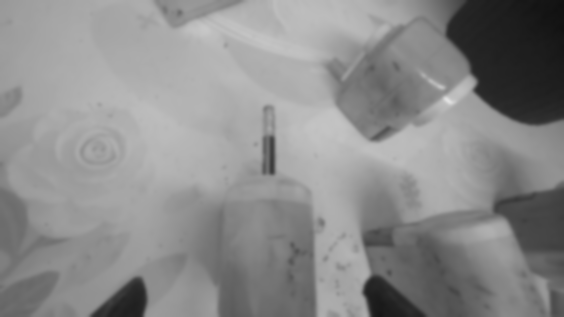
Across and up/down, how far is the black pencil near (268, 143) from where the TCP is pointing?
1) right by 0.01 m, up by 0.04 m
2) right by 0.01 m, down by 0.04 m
1
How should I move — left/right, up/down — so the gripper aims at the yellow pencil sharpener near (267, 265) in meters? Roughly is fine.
right by 0.00 m, up by 0.01 m
